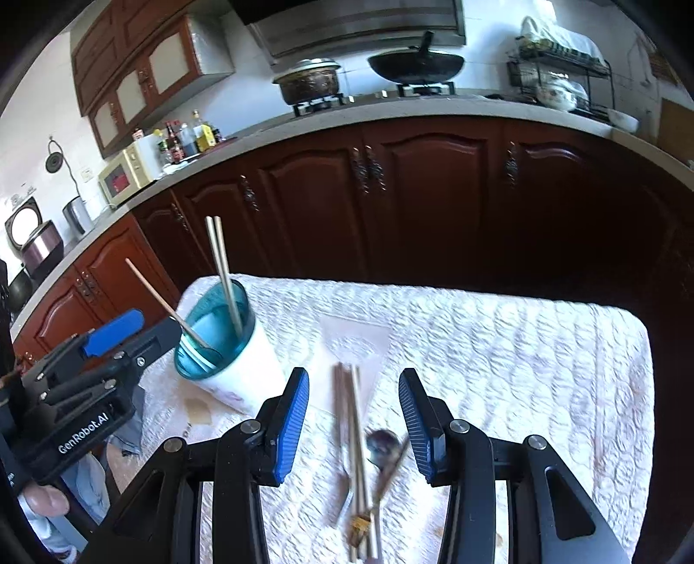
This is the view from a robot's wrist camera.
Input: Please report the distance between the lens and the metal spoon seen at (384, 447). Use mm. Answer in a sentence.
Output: Relative to the camera, the metal spoon seen at (384, 447) sits at a depth of 247 mm.
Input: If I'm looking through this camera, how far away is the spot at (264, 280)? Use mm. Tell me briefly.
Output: The spot at (264, 280) is at a depth of 438 mm.
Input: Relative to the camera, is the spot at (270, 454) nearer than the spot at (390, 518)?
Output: yes
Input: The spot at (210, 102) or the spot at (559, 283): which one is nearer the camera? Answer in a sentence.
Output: The nearer to the camera, of the spot at (210, 102) and the spot at (559, 283), is the spot at (559, 283).
